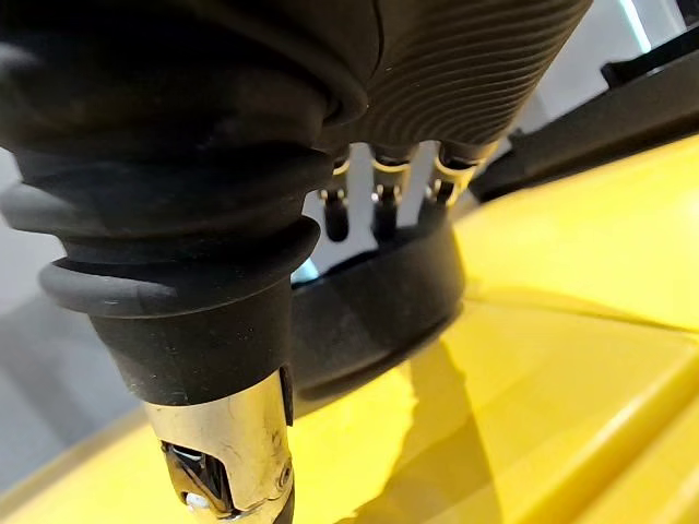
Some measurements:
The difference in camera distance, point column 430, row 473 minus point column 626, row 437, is twenty-two millimetres.
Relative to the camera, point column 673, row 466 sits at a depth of eighty-four millimetres.
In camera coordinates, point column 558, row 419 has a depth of one hundred five millimetres.
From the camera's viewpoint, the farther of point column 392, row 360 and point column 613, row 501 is point column 392, row 360.
